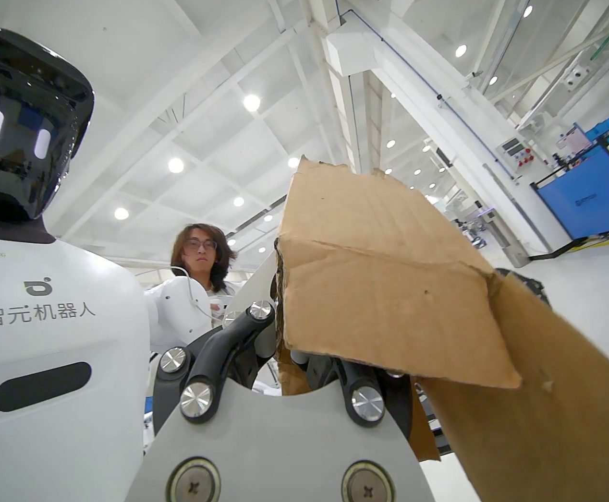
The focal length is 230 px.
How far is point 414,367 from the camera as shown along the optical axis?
0.07 meters

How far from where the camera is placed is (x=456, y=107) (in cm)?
304.4

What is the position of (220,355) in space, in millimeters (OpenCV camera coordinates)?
(-28, 33, 72)

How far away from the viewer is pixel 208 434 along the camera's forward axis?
0.05 m

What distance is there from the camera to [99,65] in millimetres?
2293

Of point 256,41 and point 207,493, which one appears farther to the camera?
point 256,41

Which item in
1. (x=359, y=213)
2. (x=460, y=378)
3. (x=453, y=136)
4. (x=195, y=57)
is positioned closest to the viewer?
(x=460, y=378)

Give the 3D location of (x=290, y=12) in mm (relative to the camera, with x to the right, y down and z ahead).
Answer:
(-186, -3164, 2809)

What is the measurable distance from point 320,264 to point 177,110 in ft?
13.34

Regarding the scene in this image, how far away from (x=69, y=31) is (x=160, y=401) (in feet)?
12.60

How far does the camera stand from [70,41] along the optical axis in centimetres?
199.3

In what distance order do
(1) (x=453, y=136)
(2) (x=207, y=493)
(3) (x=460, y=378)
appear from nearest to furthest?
(2) (x=207, y=493) → (3) (x=460, y=378) → (1) (x=453, y=136)

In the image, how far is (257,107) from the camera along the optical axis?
3685mm

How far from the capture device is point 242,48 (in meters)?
2.90

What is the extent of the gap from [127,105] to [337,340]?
396.9 cm

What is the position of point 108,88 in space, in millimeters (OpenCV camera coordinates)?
(-2435, -2016, 2509)

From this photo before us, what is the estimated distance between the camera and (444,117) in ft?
10.03

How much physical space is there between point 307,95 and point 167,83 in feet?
7.54

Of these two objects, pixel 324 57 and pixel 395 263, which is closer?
pixel 395 263

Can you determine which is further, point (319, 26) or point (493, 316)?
point (319, 26)

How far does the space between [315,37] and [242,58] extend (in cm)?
110.9

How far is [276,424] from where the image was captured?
0.187ft

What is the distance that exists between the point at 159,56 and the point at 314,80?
7.802ft
